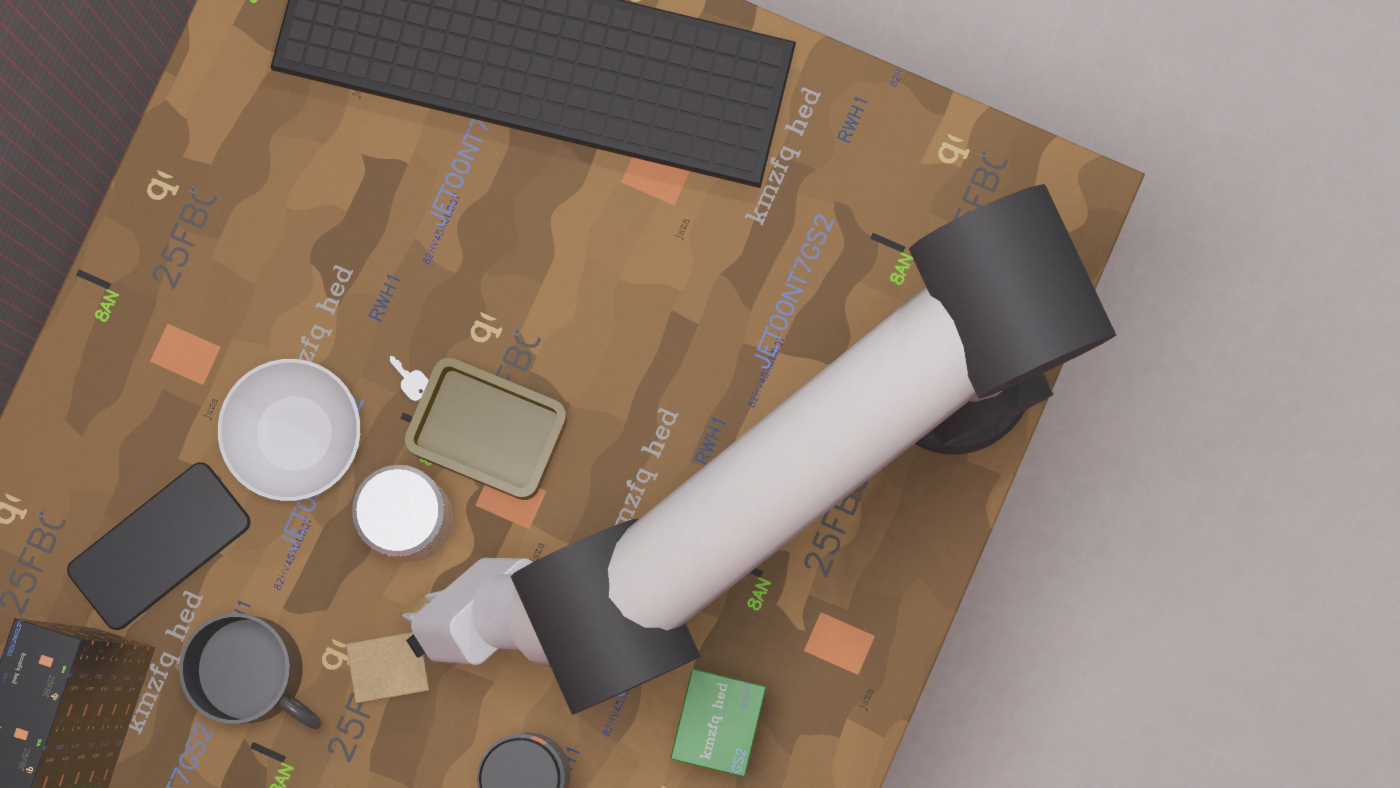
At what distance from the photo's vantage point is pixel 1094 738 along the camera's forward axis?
3171mm

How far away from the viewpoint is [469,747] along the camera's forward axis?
2.378 metres

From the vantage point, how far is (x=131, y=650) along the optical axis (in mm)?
2286

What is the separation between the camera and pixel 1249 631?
3186 millimetres

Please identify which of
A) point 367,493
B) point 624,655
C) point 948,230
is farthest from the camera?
point 367,493

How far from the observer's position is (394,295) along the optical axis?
7.935ft

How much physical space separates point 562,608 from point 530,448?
0.435 metres

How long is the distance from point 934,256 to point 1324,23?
61.94 inches

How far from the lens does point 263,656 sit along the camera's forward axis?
2.381m

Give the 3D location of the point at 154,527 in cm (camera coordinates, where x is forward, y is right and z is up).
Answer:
(238.7, -46.1, -11.3)

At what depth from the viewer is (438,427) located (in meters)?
2.404

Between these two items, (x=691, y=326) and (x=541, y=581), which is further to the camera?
(x=691, y=326)

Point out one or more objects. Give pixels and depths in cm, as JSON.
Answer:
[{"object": "key", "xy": [411, 381], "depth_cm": 240.8}, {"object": "mug", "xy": [243, 671], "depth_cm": 237.9}]

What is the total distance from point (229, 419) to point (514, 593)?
0.432 m

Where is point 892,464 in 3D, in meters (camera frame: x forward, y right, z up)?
(2.406, 0.164, -0.060)

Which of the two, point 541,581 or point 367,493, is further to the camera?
point 367,493

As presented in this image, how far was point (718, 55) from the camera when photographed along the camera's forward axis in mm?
2426

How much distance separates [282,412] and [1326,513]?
4.385 feet
